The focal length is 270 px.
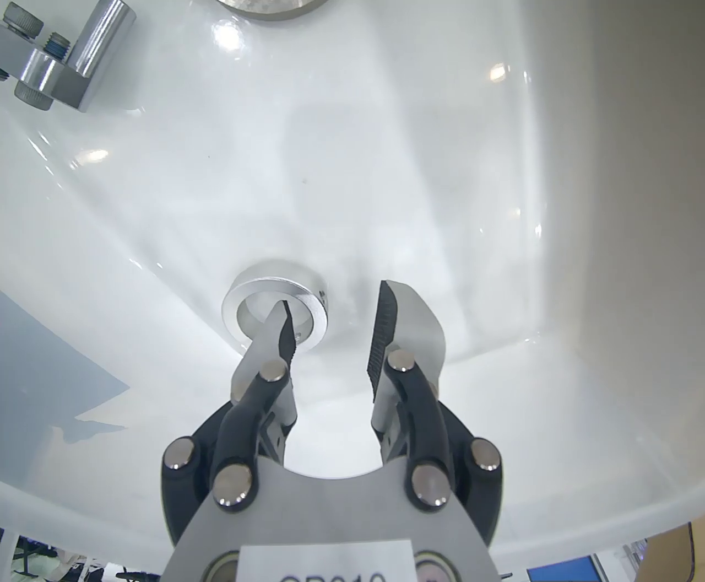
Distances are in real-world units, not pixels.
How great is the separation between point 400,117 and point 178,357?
0.191 m

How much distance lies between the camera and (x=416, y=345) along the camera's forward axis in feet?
0.303

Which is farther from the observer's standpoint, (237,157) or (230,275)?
(230,275)

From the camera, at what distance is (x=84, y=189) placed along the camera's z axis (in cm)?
11.7

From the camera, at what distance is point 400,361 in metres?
0.084

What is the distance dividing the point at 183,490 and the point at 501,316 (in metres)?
0.179

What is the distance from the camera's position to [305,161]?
119 mm

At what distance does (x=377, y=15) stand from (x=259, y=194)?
0.281 ft

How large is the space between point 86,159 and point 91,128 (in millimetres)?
14

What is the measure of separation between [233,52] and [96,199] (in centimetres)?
9.3

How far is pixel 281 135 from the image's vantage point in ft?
0.371

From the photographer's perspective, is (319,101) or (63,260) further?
(63,260)

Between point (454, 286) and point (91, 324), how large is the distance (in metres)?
0.220

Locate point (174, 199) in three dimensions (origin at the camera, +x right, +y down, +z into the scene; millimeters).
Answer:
(-83, -42, 125)

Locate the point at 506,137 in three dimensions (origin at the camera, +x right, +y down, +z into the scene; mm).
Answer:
(73, -68, 115)

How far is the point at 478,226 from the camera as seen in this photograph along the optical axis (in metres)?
0.138

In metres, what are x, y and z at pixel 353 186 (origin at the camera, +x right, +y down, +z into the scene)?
(0.004, -0.048, 0.126)

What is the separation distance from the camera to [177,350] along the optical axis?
171 mm

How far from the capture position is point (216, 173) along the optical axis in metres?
0.120

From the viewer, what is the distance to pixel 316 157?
0.118 metres

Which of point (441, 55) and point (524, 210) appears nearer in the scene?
point (441, 55)
